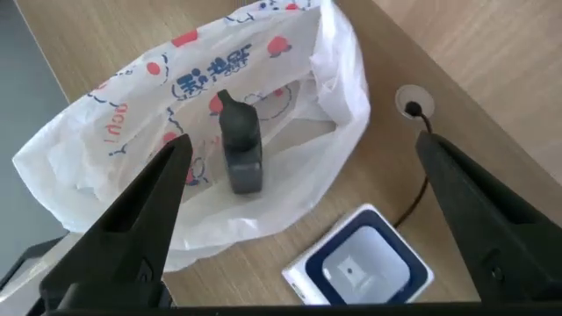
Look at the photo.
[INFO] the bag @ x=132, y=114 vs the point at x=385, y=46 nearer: bag @ x=132, y=114
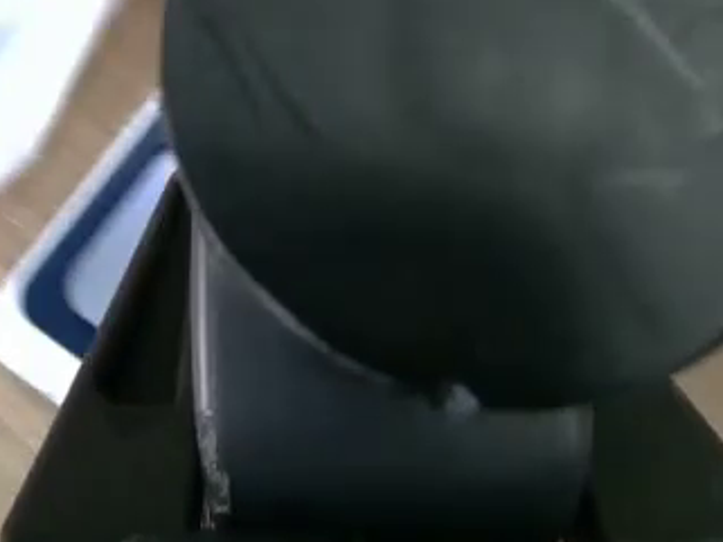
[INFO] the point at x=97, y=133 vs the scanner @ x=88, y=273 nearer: scanner @ x=88, y=273
